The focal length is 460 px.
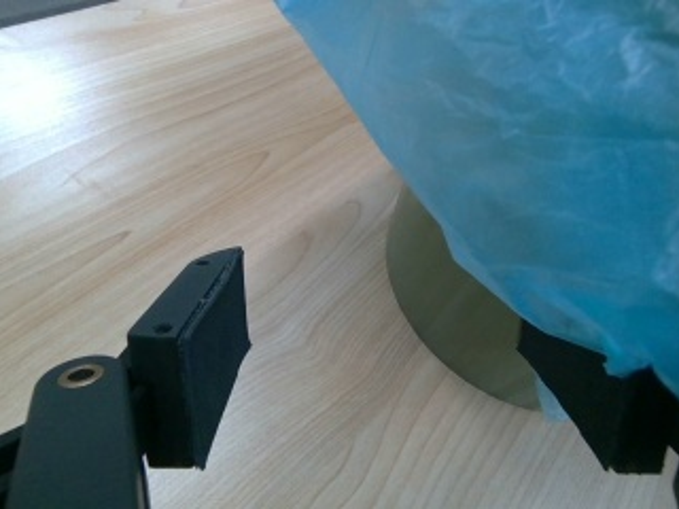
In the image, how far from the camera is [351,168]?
29.9 cm

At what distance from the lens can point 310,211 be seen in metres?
0.27

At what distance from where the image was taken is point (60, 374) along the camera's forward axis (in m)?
0.07

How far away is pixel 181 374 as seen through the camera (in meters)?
0.07

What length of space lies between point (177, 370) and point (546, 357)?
0.222 ft

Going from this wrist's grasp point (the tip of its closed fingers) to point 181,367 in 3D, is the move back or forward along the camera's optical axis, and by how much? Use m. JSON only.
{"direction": "back", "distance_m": 0.045}

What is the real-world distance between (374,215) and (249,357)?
11.6cm

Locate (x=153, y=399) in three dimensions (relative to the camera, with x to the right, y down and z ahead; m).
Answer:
(-0.028, 0.022, 0.070)

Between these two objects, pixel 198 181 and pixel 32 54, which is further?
pixel 32 54

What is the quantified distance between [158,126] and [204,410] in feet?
0.82

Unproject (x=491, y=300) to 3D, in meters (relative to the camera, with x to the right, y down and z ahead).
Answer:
(0.062, 0.019, 0.187)

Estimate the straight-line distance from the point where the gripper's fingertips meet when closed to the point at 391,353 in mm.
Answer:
125

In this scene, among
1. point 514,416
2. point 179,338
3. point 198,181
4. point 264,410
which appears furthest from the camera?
point 198,181

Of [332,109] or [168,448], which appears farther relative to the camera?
[332,109]

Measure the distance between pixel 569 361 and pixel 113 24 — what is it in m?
0.37

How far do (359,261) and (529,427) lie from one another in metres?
0.12

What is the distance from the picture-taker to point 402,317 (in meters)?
0.24

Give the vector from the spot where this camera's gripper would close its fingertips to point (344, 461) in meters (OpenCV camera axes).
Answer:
(-0.008, 0.081, 0.084)

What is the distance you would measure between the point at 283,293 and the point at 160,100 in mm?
159

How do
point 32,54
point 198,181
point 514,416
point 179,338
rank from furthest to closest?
point 32,54 > point 198,181 > point 514,416 > point 179,338

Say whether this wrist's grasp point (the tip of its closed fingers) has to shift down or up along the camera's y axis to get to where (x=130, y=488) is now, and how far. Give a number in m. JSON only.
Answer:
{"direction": "down", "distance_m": 0.016}

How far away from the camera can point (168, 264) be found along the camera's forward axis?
23.2 centimetres

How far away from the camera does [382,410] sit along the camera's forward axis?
213mm

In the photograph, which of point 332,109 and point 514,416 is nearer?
point 514,416

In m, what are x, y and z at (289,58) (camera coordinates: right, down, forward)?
(-0.038, -0.151, 0.353)

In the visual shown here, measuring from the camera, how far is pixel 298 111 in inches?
12.60

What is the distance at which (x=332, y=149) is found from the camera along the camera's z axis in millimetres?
305
